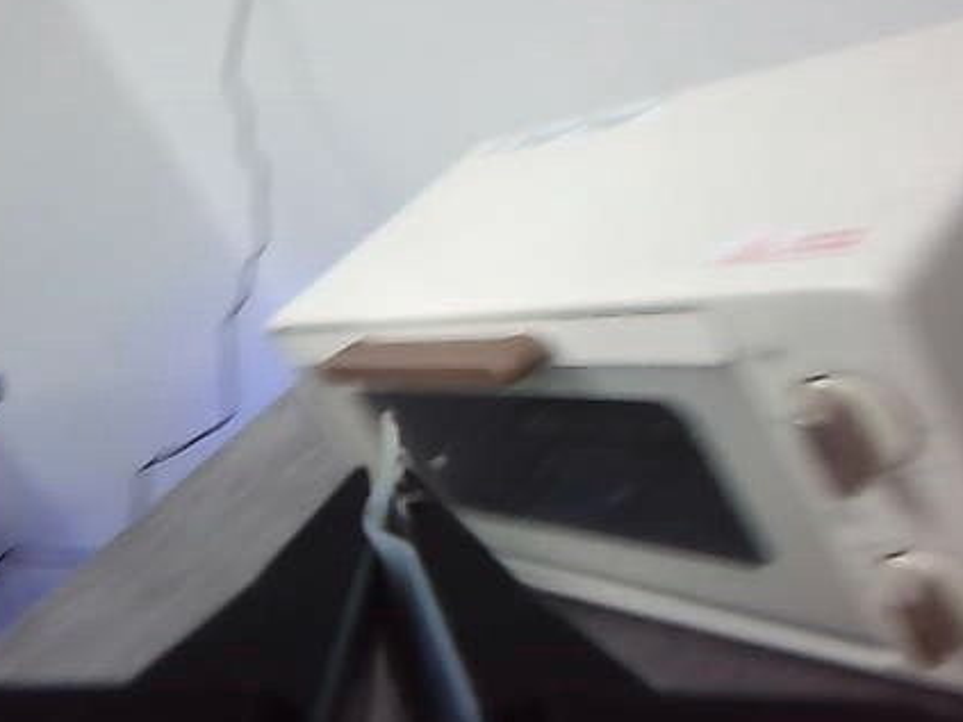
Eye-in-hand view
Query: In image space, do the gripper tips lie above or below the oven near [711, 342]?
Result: Below.
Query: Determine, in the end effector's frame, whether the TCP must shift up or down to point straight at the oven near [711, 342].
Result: Down.
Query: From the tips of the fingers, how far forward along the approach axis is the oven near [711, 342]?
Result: Around 19.9 cm.
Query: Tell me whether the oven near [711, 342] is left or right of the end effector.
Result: Right.
